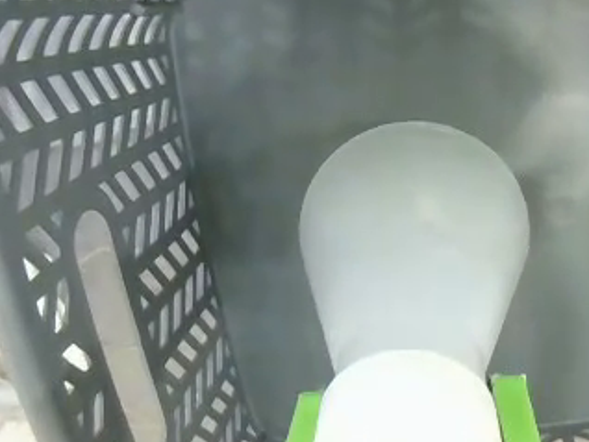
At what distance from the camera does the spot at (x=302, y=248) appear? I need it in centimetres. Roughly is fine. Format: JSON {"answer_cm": 24}
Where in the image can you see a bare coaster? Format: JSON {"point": null}
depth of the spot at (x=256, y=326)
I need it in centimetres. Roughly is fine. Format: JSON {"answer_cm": 28}
